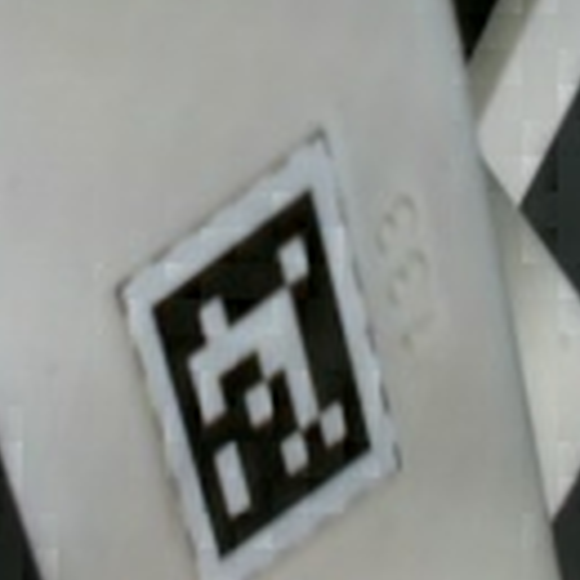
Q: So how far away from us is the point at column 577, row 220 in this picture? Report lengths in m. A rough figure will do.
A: 0.26 m
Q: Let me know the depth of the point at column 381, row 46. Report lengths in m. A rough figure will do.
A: 0.08 m
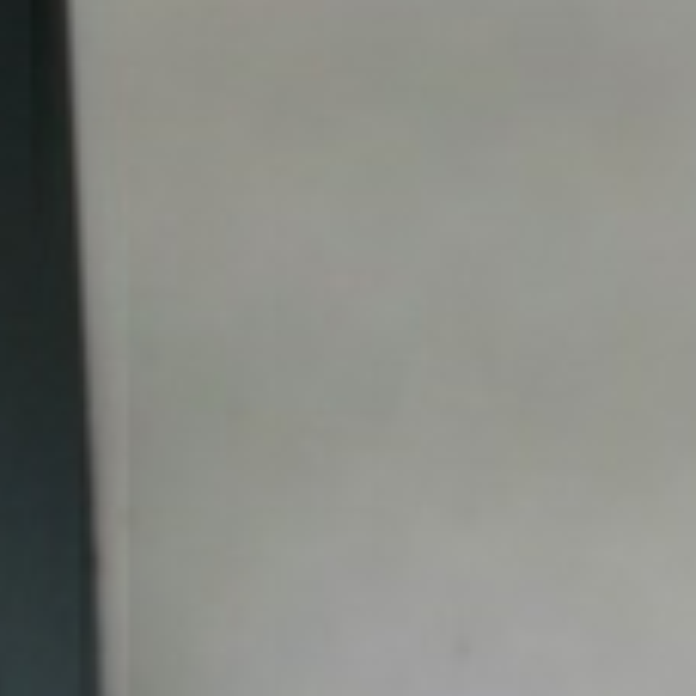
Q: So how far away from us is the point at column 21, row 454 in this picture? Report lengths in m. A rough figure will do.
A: 0.27 m
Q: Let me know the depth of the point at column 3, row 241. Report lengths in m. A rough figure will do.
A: 0.26 m
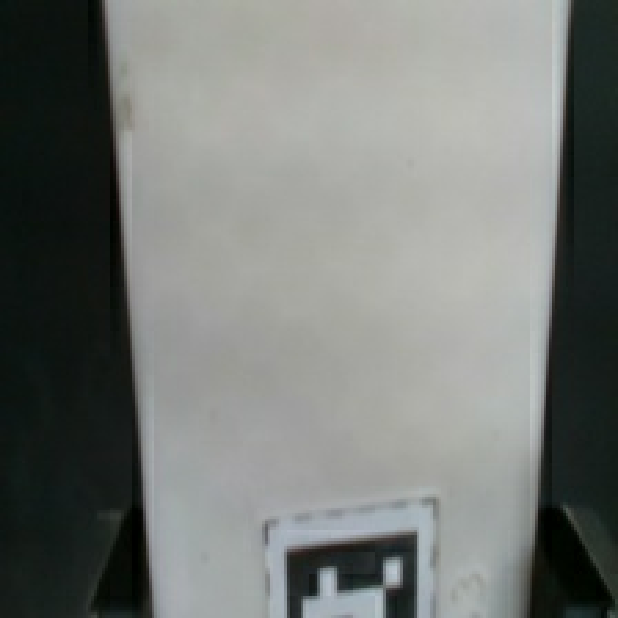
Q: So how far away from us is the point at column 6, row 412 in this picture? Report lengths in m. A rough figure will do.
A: 0.23 m
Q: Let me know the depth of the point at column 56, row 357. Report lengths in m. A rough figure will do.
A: 0.23 m
